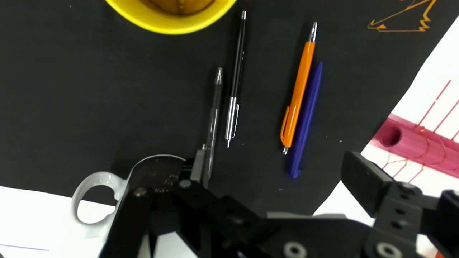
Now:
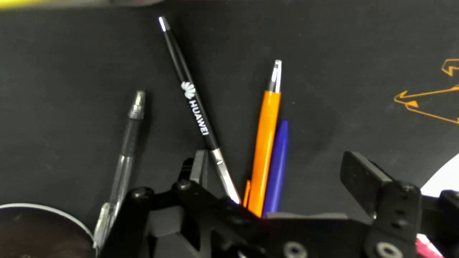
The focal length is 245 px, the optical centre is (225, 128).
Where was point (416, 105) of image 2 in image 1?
[384, 27]
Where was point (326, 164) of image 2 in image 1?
[337, 82]
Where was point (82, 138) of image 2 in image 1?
[189, 104]
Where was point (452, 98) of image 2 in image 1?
[408, 15]
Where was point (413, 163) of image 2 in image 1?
[397, 66]
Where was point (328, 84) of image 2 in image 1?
[322, 31]
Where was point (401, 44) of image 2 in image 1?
out of view
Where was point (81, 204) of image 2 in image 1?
[194, 146]
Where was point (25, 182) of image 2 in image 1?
[163, 139]
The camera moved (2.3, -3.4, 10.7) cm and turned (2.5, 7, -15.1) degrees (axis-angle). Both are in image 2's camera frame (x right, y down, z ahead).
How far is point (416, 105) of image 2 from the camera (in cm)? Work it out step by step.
Same point in image 1: (384, 27)
Lens distortion: small
Corrected for the turn = (384, 27) rotated by (-2.5, -7, 15.1) degrees = (360, 83)
Disparity in x = 360 - 416 = -56 px
Pixels from centre = 360 - 225 = 135 px
Depth = (focal length * move right - pixels from centre * move ahead) / disparity = (245 * 2.3 - 135 * 10.7) / (-56) = (563.5 - 1444.5) / (-56) = -881 / (-56) = 15.7 cm
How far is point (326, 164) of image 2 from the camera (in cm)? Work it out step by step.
Same point in image 1: (337, 82)
Lens distortion: small
Corrected for the turn = (337, 82) rotated by (-2.5, -7, 15.1) degrees = (309, 120)
Disparity in y = 120 - 164 = -44 px
Pixels from centre = 120 - 128 = -8 px
Depth = (focal length * move down - pixels from centre * move ahead) / disparity = (245 * (-3.4) - (-8) * 10.7) / (-44) = (-833 - (-85.6)) / (-44) = -747.4 / (-44) = 17.0 cm
